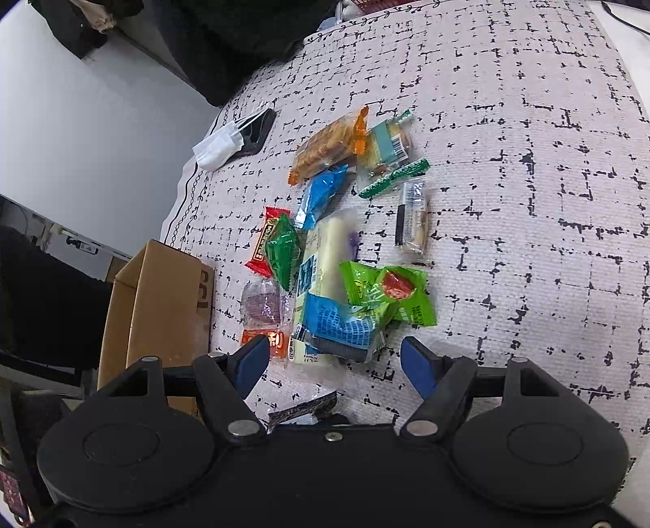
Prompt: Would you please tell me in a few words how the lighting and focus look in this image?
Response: Bright and reasonably clear

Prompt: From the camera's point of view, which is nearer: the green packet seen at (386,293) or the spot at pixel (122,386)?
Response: The spot at pixel (122,386).

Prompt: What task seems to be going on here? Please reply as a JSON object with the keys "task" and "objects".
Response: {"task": "picking up packaged snacks, possibly to put them in the cardboard box", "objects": ["packaged snacks", "cardboard box"]}

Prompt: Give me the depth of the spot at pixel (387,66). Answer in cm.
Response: Roughly 28.7 centimeters.

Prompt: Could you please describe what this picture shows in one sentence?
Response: A black gripper with blue tips reaches toward a pile of colorful packaged snacks on a white fabric surface with a black broken-line pattern, with an open cardboard box to the left and a face mask lying near the top.

